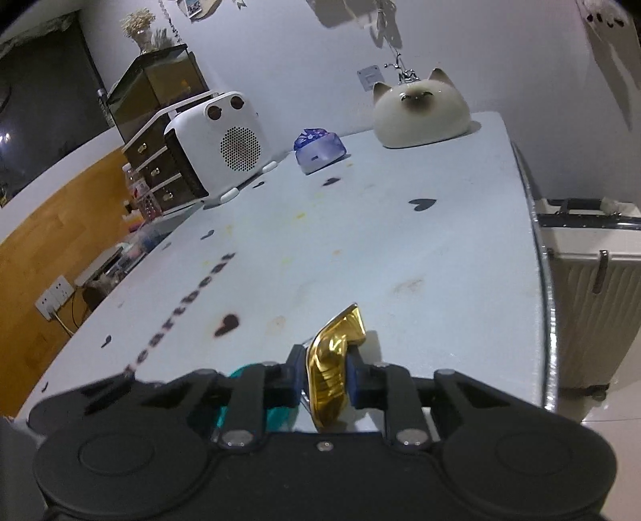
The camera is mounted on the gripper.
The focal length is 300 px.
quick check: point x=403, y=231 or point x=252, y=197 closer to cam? point x=403, y=231
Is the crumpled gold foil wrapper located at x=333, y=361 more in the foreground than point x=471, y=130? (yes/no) Yes
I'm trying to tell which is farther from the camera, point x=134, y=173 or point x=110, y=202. point x=110, y=202
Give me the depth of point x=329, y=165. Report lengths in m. 0.526
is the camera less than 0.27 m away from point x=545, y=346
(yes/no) Yes
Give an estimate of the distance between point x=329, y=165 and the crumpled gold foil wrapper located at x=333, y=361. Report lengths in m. 0.463
